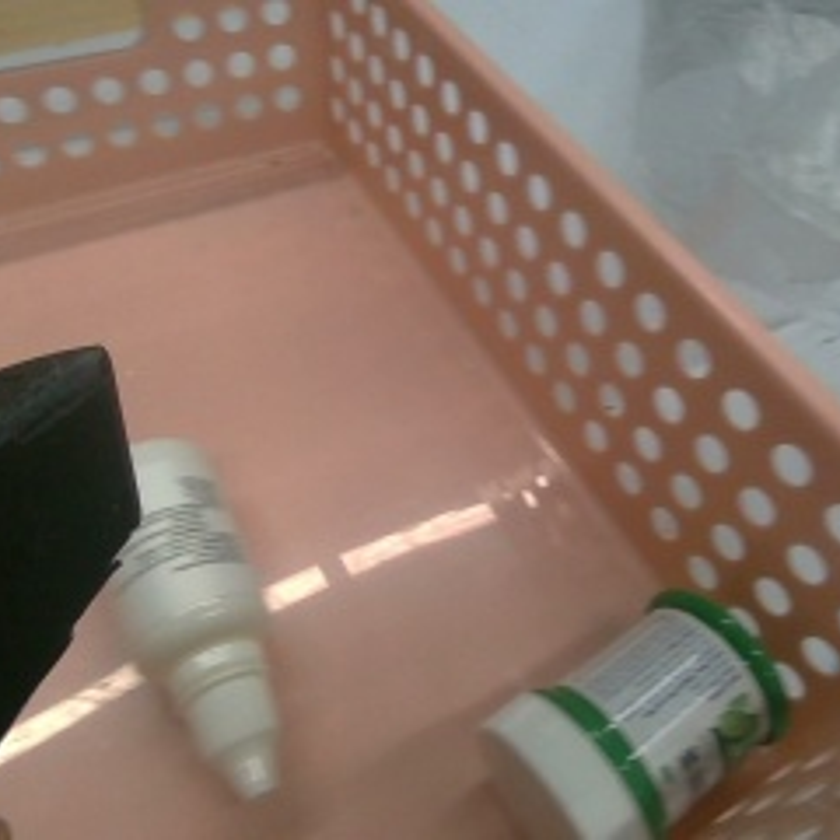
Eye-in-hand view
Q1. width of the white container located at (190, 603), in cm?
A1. approximately 2.8 cm

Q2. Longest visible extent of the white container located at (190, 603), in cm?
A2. approximately 8.2 cm

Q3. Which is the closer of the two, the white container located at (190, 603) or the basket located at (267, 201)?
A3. the white container

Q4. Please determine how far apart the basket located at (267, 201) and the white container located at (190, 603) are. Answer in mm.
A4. approximately 170 mm

